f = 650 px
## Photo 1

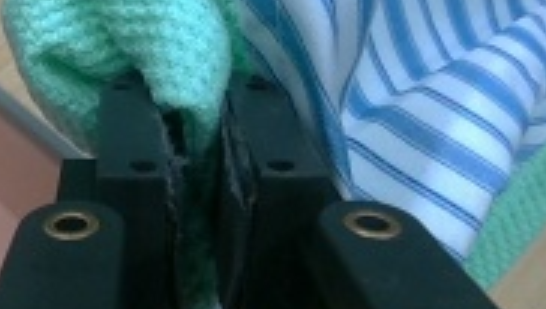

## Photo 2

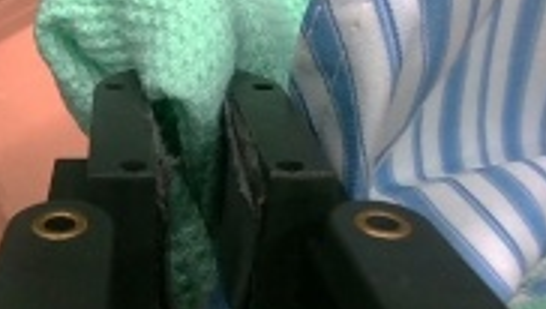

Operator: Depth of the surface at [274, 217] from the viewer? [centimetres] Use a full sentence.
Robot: Measured from the camera, the surface at [274, 217] is 8.1 cm away.
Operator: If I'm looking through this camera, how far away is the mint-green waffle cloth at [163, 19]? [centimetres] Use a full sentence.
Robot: In camera coordinates, the mint-green waffle cloth at [163, 19] has a depth of 9.6 cm.
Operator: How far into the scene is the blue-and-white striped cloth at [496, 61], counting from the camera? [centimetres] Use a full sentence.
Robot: The blue-and-white striped cloth at [496, 61] sits 12.5 cm from the camera.
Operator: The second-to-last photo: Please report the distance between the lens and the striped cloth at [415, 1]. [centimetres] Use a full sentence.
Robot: Seen from the camera, the striped cloth at [415, 1] lies at a depth of 11.7 cm.
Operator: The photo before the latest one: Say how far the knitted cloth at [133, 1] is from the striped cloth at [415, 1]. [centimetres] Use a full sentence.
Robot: The knitted cloth at [133, 1] and the striped cloth at [415, 1] sit about 5.0 cm from each other.
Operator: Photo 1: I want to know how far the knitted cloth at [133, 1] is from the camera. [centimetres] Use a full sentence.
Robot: From the lens, the knitted cloth at [133, 1] is about 9.3 cm away.
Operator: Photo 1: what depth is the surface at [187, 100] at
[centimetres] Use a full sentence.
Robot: From where the picture was taken, the surface at [187, 100] is about 9.4 cm away.
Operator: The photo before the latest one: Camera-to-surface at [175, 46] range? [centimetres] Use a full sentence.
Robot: Seen from the camera, the surface at [175, 46] lies at a depth of 9.3 cm.
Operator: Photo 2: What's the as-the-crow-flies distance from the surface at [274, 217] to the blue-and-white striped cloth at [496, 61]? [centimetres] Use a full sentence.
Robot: The vector from the surface at [274, 217] to the blue-and-white striped cloth at [496, 61] has a length of 6.3 cm.
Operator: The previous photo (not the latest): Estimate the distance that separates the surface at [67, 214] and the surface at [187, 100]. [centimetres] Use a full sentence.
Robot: The vector from the surface at [67, 214] to the surface at [187, 100] has a length of 2.9 cm.
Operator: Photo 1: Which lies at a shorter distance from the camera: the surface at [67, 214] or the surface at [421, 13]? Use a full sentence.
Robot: Of the surface at [421, 13] and the surface at [67, 214], the one nearer the lens is the surface at [67, 214].
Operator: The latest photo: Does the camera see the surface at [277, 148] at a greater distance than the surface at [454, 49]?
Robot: no
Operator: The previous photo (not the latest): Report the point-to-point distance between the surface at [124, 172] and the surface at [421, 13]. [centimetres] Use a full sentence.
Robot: The distance of the surface at [124, 172] from the surface at [421, 13] is about 6.4 cm.
